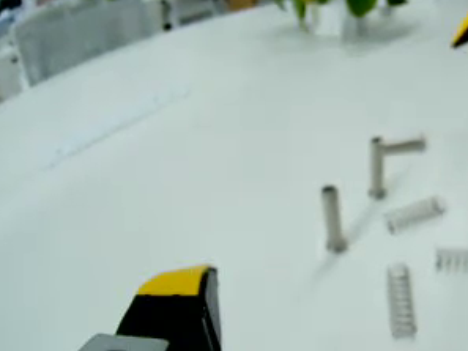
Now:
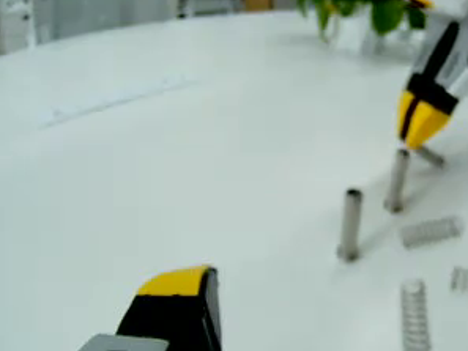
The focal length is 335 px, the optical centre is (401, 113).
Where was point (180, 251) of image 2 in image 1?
[183, 264]
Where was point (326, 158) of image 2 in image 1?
[311, 152]
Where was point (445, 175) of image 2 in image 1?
[426, 154]
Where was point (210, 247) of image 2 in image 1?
[209, 257]
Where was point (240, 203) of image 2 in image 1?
[233, 210]
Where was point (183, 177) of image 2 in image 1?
[179, 193]
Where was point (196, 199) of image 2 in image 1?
[192, 212]
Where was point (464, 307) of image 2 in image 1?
[449, 287]
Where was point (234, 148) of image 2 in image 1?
[223, 157]
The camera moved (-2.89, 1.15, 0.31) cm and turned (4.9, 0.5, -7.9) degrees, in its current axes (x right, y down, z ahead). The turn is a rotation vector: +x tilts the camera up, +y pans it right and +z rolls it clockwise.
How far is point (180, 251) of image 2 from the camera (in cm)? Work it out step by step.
In image 1: (183, 264)
Lens distortion: too large to triangulate
Depth ≈ 18.6 cm
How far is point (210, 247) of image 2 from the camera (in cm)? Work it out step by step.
In image 1: (209, 257)
Lens distortion: too large to triangulate
Depth ≈ 19.9 cm
